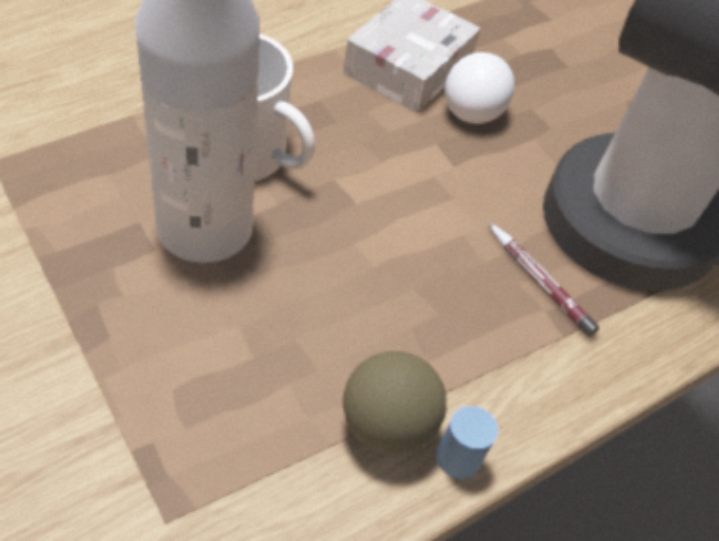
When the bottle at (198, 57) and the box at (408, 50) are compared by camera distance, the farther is the box.
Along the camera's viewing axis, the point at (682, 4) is fifty-four centimetres out.
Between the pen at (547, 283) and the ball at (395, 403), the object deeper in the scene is the pen.
